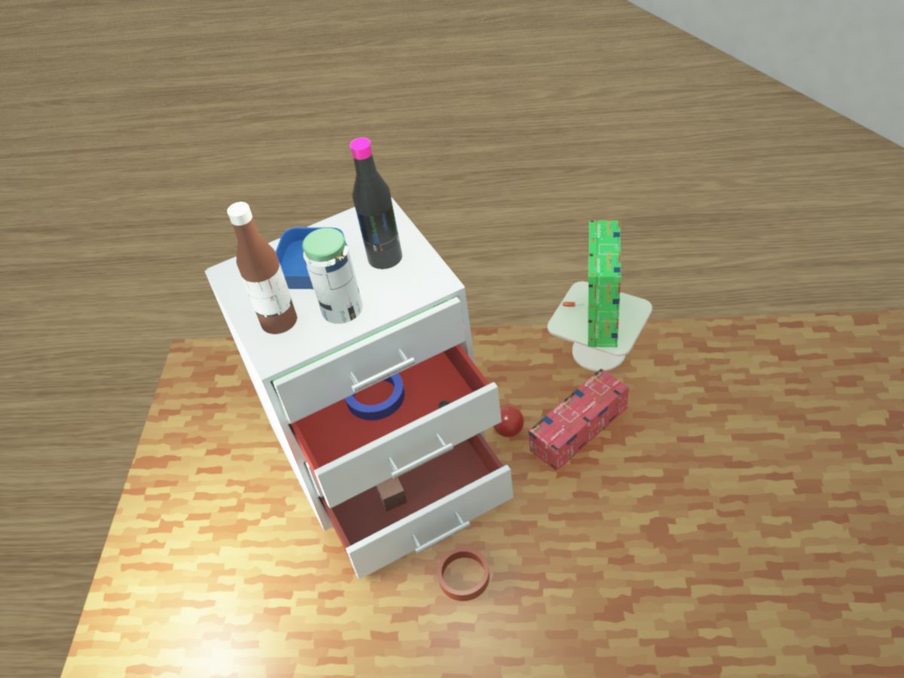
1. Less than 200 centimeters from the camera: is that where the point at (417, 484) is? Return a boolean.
True
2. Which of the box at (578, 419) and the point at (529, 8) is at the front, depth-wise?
box at (578, 419)
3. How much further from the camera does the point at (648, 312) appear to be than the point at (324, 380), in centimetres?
42
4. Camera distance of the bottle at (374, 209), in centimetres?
139
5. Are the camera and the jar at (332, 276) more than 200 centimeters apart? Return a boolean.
False
